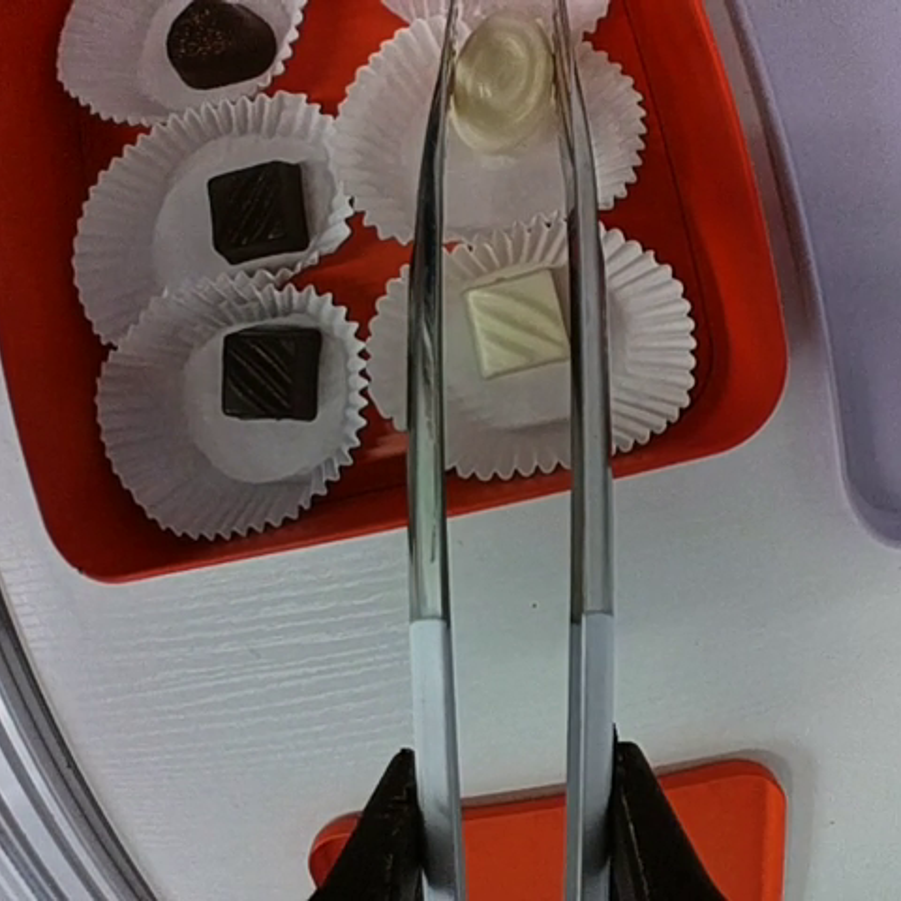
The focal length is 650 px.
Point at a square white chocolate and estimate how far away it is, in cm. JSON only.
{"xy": [519, 323], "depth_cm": 16.8}
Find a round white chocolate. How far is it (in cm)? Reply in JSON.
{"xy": [502, 76], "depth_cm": 14.0}
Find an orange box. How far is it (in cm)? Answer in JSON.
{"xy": [23, 188], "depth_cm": 13.5}
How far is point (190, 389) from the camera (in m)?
0.181
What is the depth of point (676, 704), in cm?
20.7
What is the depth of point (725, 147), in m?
0.130
